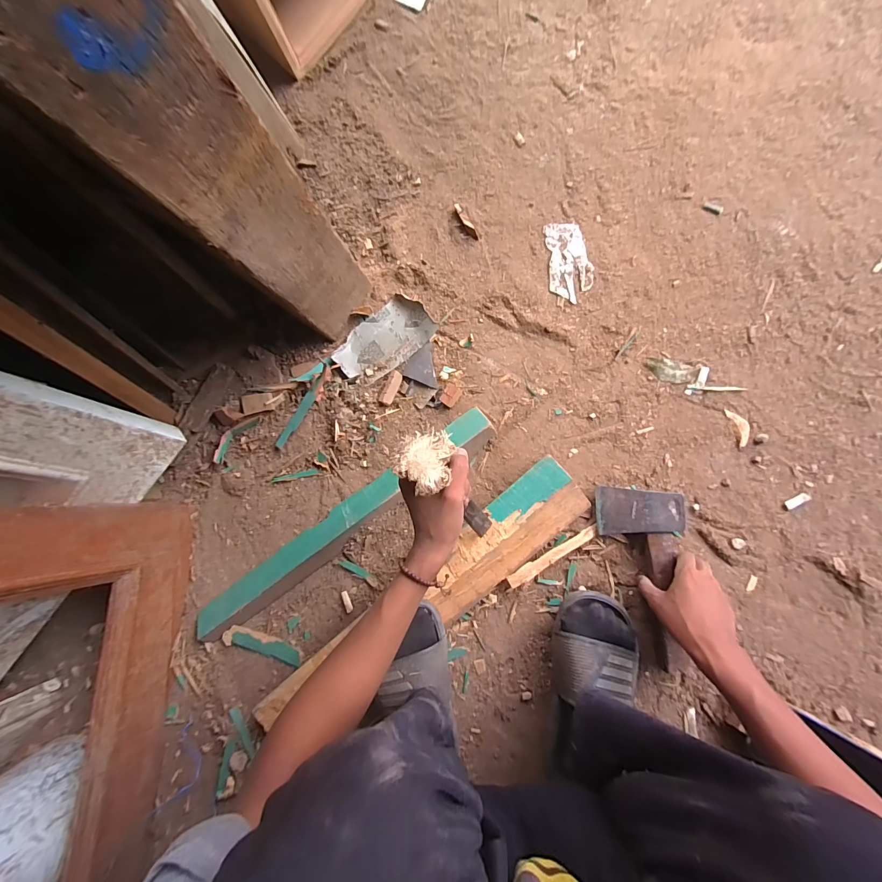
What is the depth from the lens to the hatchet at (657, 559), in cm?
52.6
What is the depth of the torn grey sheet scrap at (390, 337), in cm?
63.3
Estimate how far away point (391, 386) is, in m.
0.609
